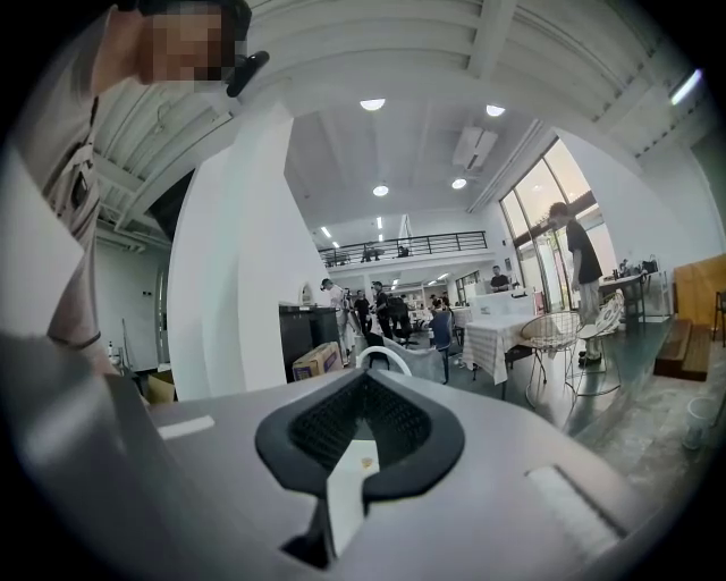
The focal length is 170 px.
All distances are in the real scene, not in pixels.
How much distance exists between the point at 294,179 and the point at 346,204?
216.4 centimetres

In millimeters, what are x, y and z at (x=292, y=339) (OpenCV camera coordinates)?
(-497, 351, 1057)

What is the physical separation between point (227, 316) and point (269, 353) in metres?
0.221

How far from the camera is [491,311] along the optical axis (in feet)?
4.573

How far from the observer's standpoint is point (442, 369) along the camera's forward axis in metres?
1.065

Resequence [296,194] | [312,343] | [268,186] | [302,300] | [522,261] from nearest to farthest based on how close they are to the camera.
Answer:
[268,186] < [312,343] < [302,300] < [522,261] < [296,194]

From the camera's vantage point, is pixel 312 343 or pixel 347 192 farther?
pixel 347 192

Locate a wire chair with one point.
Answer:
(550,327)

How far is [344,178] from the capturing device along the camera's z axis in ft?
17.514

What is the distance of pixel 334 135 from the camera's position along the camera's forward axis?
383.8 centimetres

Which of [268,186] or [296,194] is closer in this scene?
[268,186]

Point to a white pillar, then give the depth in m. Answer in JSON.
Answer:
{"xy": [233, 261], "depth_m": 0.499}

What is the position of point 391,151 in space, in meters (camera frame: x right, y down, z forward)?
(0.752, -4.103, 4.368)

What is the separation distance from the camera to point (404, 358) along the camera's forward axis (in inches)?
40.03

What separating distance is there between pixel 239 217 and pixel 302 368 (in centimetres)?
80.6

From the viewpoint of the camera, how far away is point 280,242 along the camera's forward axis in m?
2.475

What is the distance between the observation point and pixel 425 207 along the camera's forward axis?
640.6cm

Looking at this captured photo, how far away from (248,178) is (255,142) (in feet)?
0.845

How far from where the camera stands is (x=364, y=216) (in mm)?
6792

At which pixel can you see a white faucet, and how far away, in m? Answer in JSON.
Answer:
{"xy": [403, 362], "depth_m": 0.413}
